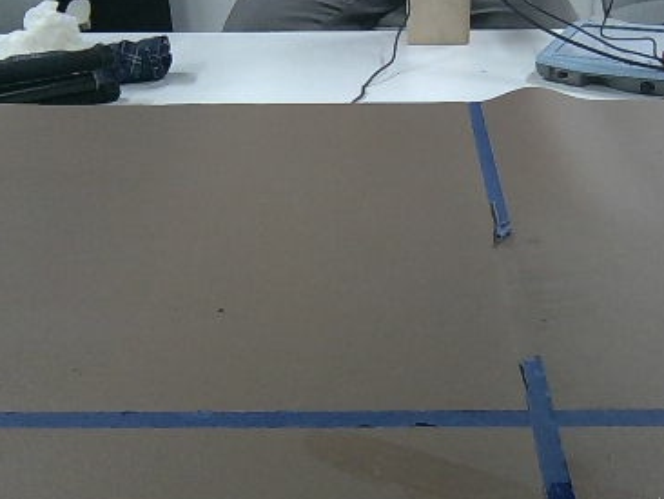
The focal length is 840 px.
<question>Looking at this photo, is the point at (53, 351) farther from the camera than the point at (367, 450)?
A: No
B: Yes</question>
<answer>B</answer>
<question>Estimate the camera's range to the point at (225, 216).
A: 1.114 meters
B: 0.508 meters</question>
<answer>B</answer>
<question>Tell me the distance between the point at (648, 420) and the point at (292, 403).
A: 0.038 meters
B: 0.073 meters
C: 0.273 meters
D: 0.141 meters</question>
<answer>D</answer>
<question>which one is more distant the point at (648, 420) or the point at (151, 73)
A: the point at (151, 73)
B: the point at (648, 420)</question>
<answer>A</answer>
